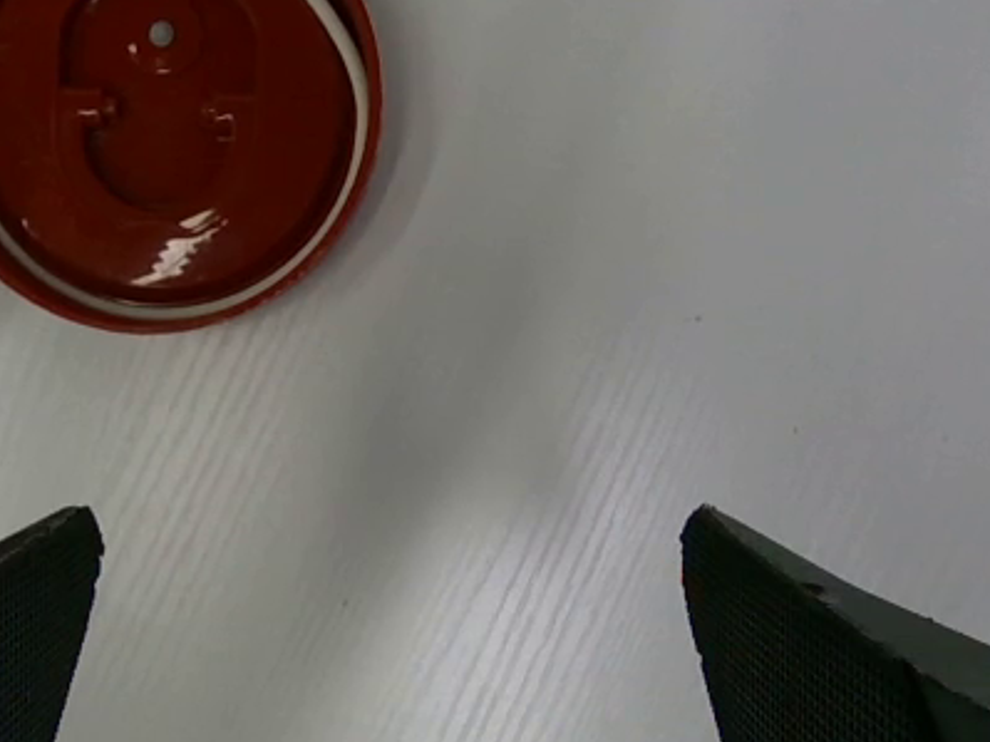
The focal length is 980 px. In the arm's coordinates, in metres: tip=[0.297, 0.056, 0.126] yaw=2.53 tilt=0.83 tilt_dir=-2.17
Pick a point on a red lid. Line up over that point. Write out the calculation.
Red lid: at (150, 55)
Spot straight below the gripper: (394, 452)
Error right in the image ≈ -0.062 m
Error up in the image ≈ 0.102 m
Image right, in the arm's axes = (cos(yaw), sin(yaw)) = (cos(2.53), sin(2.53)) = (-0.819, 0.574)
Image up, in the arm's axes = (-sin(yaw), cos(yaw)) = (-0.574, -0.819)
Move = error right × image right + error up × image up = -0.062 × (-0.819, 0.574) + 0.102 × (-0.574, -0.819) = (-0.008, -0.119) m
New position = tip + move = (0.297, 0.056) + (-0.008, -0.119) = (0.289, -0.063) m
Length of the move = √((-0.008)² + (-0.119)²) = 0.119 m
Lined up before moving (within 0.02 m)? 0.119 ≥ 0.02, so no
